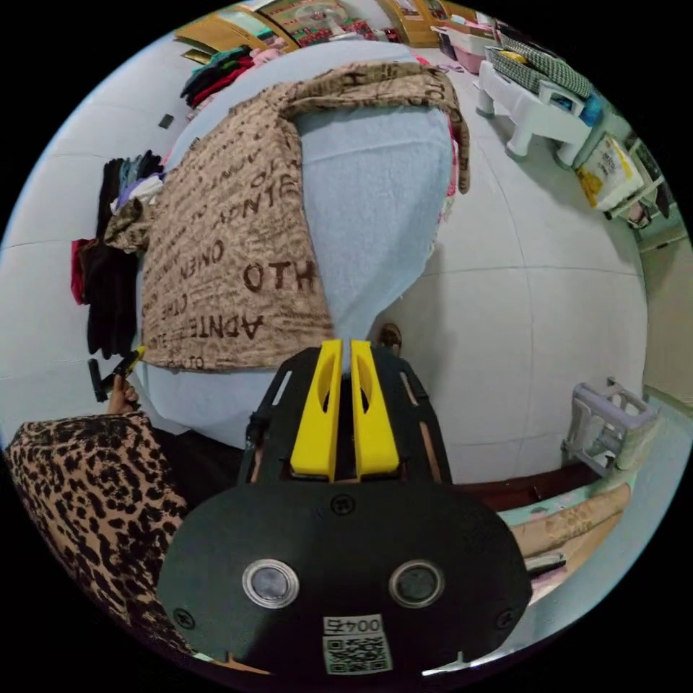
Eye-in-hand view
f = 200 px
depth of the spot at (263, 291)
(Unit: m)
0.209 meters
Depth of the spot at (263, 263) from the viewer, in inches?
8.1 inches
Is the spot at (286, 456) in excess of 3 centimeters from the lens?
yep
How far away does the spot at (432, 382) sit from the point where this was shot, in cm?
85.9 centimeters
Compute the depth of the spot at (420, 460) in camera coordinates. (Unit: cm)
6.0 centimeters
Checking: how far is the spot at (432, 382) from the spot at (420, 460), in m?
0.882 meters
